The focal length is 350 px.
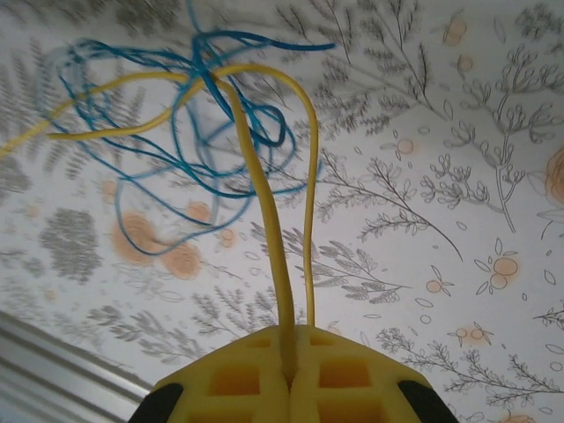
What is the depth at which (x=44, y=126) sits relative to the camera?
261 millimetres

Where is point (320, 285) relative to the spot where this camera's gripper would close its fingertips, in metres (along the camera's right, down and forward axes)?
(0.023, 0.015, 0.139)

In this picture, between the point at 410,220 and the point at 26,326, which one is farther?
the point at 26,326

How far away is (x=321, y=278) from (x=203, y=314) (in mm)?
94

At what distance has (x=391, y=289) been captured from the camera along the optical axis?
222 millimetres

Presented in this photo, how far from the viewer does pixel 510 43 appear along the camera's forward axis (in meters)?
0.186

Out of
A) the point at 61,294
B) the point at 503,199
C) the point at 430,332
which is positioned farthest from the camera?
the point at 61,294

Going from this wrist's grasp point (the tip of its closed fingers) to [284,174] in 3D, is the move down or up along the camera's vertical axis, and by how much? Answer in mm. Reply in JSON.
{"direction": "up", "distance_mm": 60}

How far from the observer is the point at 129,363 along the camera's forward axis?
0.917 feet

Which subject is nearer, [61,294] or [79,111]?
[79,111]

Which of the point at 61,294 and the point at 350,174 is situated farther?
the point at 61,294

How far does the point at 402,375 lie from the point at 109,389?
30.3cm

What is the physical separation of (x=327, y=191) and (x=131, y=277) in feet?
0.542

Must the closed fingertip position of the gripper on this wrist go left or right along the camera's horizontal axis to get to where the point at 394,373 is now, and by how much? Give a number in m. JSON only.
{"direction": "right", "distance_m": 0.020}

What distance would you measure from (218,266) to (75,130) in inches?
5.85

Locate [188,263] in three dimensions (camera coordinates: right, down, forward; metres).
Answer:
(-0.071, 0.038, 0.252)

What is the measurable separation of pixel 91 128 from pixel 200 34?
107 millimetres

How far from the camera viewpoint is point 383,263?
0.722 ft

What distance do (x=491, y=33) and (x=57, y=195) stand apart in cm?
31.6

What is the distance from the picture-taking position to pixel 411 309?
0.724 ft

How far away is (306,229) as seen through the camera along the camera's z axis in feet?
0.746

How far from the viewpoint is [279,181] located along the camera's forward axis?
22.7cm

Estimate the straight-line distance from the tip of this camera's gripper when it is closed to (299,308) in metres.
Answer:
0.148

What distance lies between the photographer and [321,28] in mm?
206

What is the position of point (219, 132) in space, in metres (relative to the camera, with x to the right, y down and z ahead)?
(-0.043, -0.053, 0.231)

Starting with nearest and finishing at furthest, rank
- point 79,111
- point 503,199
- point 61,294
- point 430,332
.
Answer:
point 503,199 → point 430,332 → point 79,111 → point 61,294

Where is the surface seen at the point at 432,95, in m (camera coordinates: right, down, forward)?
(0.086, -0.067, 0.199)
